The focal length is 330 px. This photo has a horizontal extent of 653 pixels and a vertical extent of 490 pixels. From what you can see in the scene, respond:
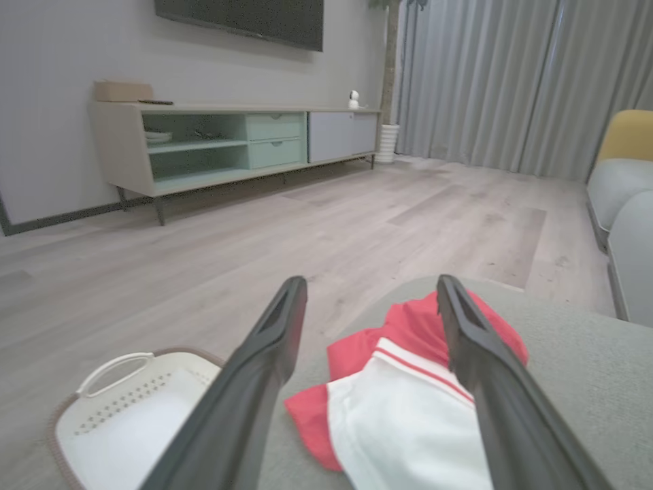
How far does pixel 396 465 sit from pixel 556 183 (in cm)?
337.3

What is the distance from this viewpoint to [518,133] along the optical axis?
3.13 metres

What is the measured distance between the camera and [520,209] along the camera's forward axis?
2019 mm

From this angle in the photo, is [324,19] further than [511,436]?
Yes

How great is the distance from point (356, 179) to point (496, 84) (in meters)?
1.87

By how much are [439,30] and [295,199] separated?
2655 mm

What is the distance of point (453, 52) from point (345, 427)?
3.93m

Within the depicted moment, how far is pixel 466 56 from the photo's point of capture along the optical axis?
3224 millimetres

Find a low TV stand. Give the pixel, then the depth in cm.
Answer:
[226, 142], 178.7 cm

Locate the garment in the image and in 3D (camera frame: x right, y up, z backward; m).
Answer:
(404, 402), at (0.049, -0.100, -0.202)

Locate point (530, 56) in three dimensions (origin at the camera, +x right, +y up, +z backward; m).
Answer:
(1.885, 1.755, -2.890)

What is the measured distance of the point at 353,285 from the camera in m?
1.14

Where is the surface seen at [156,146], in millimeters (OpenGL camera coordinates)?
(-727, 424, -1546)

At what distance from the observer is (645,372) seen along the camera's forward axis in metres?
0.25

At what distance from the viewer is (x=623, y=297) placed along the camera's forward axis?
828mm

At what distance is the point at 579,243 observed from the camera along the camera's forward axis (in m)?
1.49

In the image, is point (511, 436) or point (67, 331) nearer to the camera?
point (511, 436)

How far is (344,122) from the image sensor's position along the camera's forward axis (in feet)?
7.98

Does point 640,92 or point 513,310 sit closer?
point 513,310
